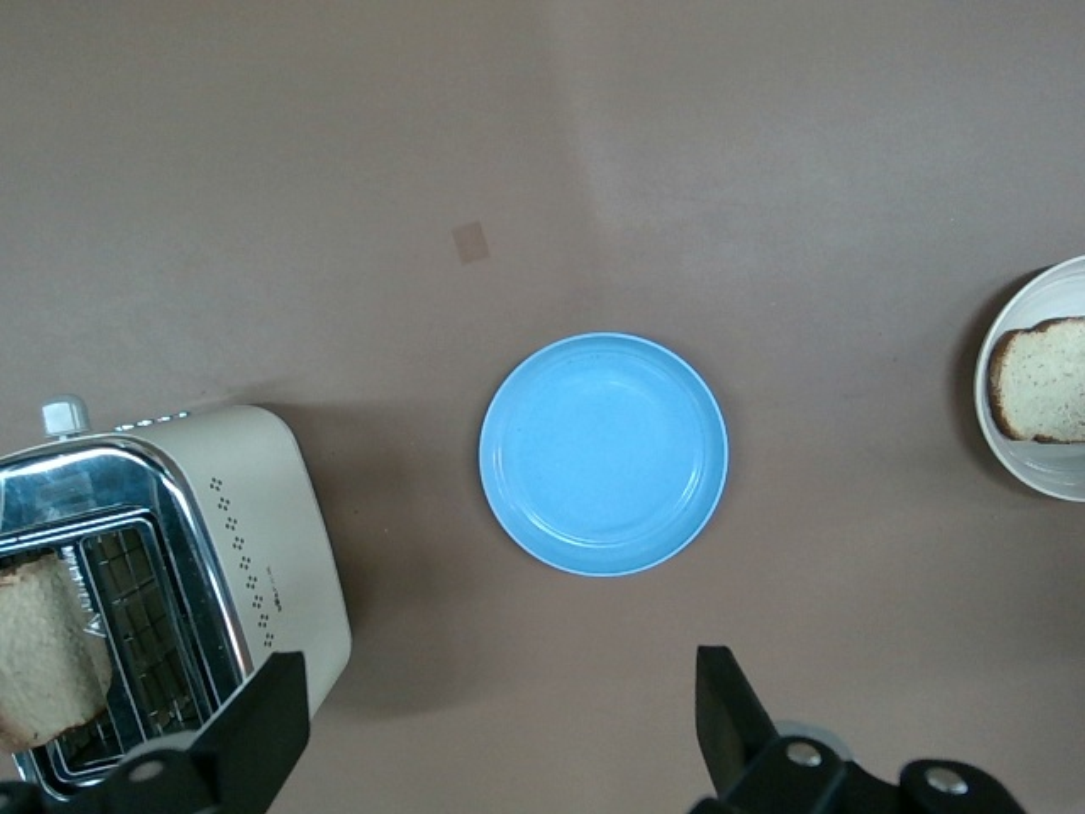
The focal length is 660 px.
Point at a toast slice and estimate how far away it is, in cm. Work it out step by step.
Pixel: (1038, 363)
Edge pixels: (1035, 326), (1035, 440)
Span in the image = 440 - 326 = 114 px
Real span ~ 9.1 cm
Depth = focal length * real span / span in the image = 660 * 9.1 / 114 = 52.7 cm
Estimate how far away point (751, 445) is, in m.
0.55
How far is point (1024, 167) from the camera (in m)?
0.52
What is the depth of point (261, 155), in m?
0.52
